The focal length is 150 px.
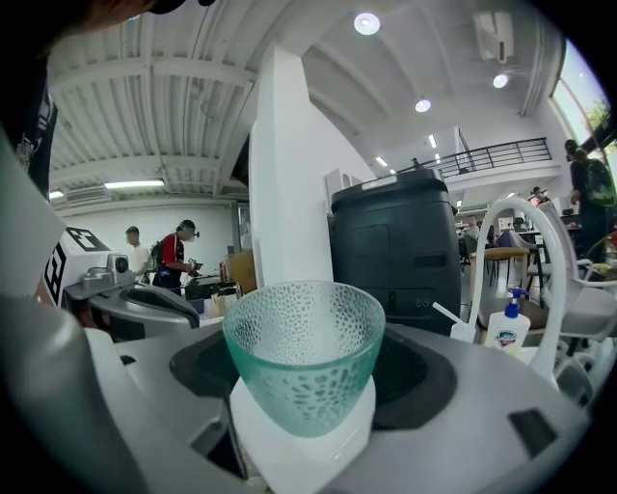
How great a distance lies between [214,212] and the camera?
131.55 inches

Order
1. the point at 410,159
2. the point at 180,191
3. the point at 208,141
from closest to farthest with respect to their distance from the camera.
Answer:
the point at 208,141
the point at 180,191
the point at 410,159

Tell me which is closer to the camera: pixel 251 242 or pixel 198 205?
pixel 251 242

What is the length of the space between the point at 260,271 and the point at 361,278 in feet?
3.47

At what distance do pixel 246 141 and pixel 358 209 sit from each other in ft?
6.55

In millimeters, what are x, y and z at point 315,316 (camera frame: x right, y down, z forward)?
(5, 50, 99)

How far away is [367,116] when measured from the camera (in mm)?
3247

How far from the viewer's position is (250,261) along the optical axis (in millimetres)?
1473

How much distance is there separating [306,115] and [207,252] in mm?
3710

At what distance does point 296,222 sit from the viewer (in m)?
0.52

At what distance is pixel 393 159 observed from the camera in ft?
15.23

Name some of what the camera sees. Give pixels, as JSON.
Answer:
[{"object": "pale green dimpled glass cup", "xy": [303, 352]}]

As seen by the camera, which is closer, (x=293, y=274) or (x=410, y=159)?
(x=293, y=274)

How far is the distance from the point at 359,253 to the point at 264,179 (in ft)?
1.62

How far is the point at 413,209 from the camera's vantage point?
460 millimetres

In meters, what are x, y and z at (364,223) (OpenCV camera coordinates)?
(0.229, -0.100, 0.573)

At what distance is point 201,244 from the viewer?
3.14 m

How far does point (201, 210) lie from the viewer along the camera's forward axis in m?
3.17
